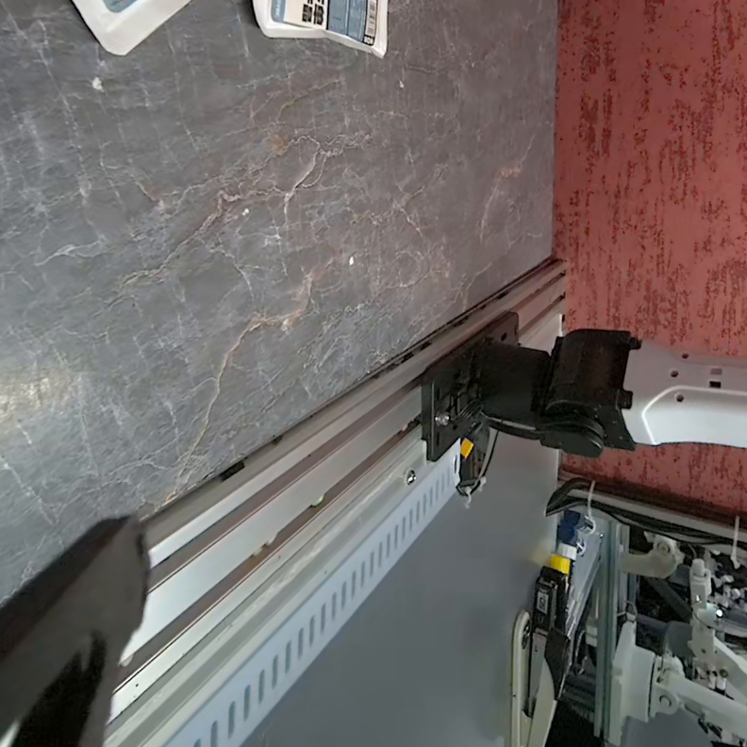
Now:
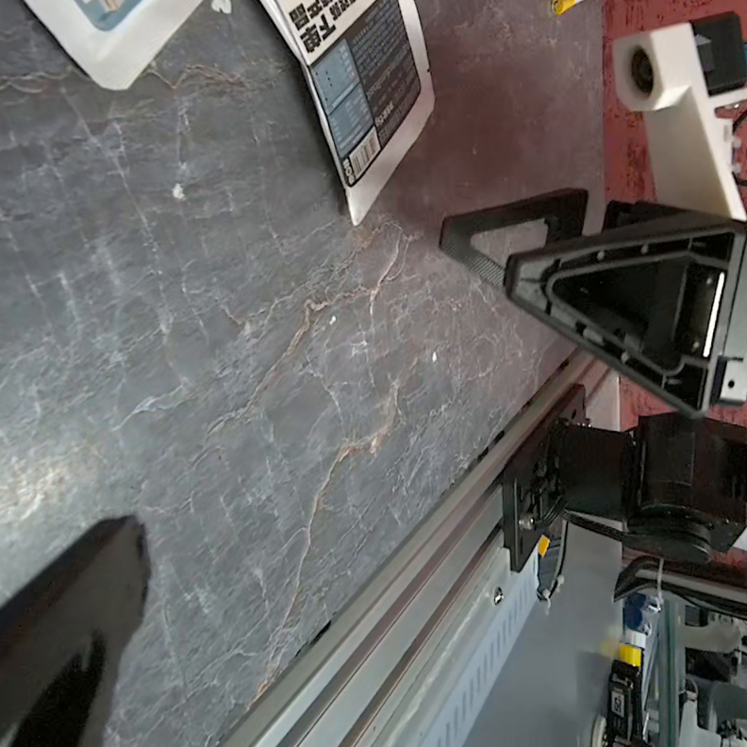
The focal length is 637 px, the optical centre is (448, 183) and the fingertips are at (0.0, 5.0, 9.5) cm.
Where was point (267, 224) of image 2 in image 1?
[181, 122]
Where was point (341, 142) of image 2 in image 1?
[254, 59]
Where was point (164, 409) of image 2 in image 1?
[83, 257]
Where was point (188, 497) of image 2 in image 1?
[104, 330]
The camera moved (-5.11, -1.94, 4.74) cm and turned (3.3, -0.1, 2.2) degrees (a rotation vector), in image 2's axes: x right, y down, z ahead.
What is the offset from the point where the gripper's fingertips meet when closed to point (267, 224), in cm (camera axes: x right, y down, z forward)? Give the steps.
Match in image 1: (181, 122)
Lens distortion: small
With the camera's turn undone = (181, 122) rotated by (-3.3, 0.1, -2.2) degrees = (182, 169)
Shift in x = 182 − 267 = -85 px
Pixels from centre = 182 − 448 = -266 px
Depth = (focal length × move right − pixels from centre × move ahead) ÷ shift = (637 × (-5.11) − (-266) × 4.74) ÷ (-85) = (-3255.07 − (-1260.84)) ÷ (-85) = -1994.23 ÷ (-85) = 23.5 cm
Right of the camera = (x − centre x) × depth ÷ focal length = (267 − 448) × 23.5 ÷ 637 = -6.7 cm
Down from the camera = (y − centre y) × depth ÷ focal length = (224 − 183) × 23.5 ÷ 637 = 1.5 cm
Offset = (right, down, depth) − fingertips = (-6.7, 1.5, 23.5) − (0.0, 5.0, 9.5) = (-6.7, -3.5, 14.0) cm
Would closing now pinch that exact spot? no
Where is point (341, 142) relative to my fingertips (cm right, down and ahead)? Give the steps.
Match in image 1: (254, 59)
Lens distortion: small
With the camera's turn undone = (254, 59) rotated by (-3.3, 0.1, -2.2) degrees = (253, 104)
Shift in x = 253 − 341 = -88 px
Pixels from centre = 253 − 448 = -195 px
Depth = (focal length × move right − pixels from centre × move ahead) ÷ shift = (637 × (-5.11) − (-195) × 4.74) ÷ (-88) = (-3255.07 − (-924.3)) ÷ (-88) = -2330.77 ÷ (-88) = 26.5 cm
Right of the camera = (x − centre x) × depth ÷ focal length = (341 − 448) × 26.5 ÷ 637 = -4.5 cm
Down from the camera = (y − centre y) × depth ÷ focal length = (142 − 183) × 26.5 ÷ 637 = -1.7 cm
Offset = (right, down, depth) − fingertips = (-4.5, -1.7, 26.5) − (0.0, 5.0, 9.5) = (-4.5, -6.7, 17.0) cm
Would closing now pinch that exact spot? no
